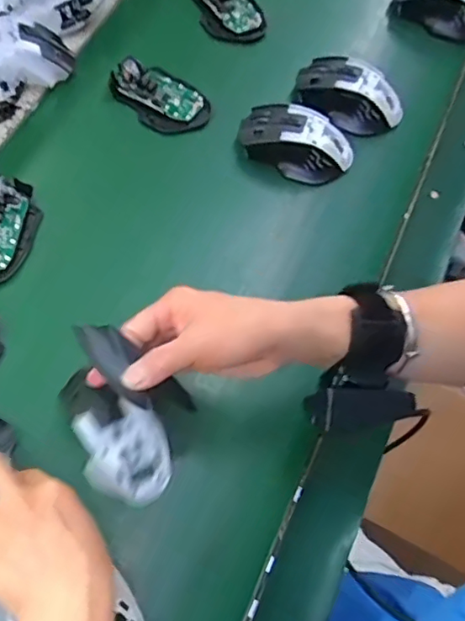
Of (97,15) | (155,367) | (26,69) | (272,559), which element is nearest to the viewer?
(155,367)

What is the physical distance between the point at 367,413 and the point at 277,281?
0.972ft

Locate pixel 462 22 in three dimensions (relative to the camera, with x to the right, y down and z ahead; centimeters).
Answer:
(24.6, -31.3, 69.6)

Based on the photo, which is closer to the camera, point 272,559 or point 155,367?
point 155,367

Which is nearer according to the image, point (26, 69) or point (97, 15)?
point (26, 69)

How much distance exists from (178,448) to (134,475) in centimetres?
8.7

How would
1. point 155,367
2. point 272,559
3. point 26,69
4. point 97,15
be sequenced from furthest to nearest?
1. point 97,15
2. point 26,69
3. point 272,559
4. point 155,367

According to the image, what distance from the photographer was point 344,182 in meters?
0.620

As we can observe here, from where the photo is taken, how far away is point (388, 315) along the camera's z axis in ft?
1.203

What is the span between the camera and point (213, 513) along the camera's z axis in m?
0.457

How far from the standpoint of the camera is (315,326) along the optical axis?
1.158 ft

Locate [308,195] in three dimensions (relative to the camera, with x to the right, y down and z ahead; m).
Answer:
(0.074, -0.116, 0.612)

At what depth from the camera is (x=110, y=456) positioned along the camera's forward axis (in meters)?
0.377

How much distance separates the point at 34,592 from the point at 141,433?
15.4 centimetres

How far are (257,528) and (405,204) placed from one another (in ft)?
1.271

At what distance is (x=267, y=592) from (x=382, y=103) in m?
0.488

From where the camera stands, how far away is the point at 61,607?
0.244 meters

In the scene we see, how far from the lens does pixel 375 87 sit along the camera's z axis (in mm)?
604

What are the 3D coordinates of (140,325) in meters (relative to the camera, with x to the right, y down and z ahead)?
(-0.066, 0.013, 0.360)

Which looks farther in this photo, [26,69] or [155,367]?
[26,69]

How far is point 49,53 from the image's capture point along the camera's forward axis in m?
0.573

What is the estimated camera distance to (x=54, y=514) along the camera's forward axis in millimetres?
288

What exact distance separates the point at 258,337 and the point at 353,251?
33.6 cm
